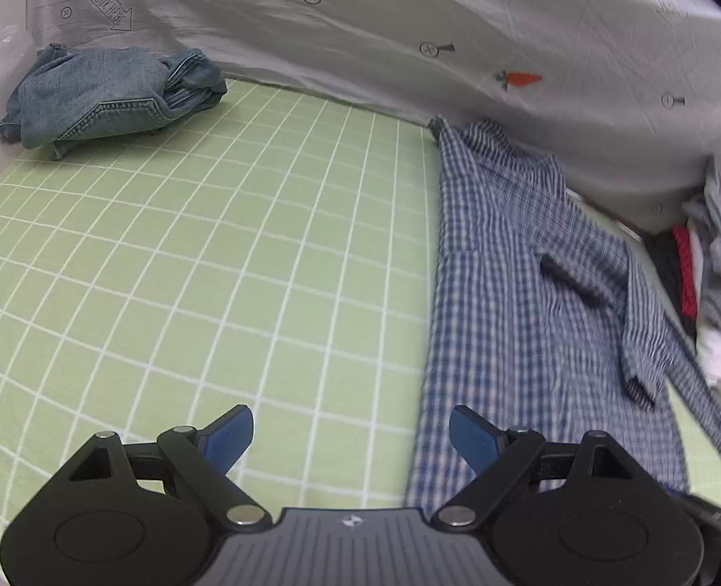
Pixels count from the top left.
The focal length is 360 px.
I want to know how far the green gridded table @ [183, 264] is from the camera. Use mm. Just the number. 259
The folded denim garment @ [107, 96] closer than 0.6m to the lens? yep
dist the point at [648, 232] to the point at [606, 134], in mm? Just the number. 304
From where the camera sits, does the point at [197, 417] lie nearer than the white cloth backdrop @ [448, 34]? yep
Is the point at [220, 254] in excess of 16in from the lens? nope
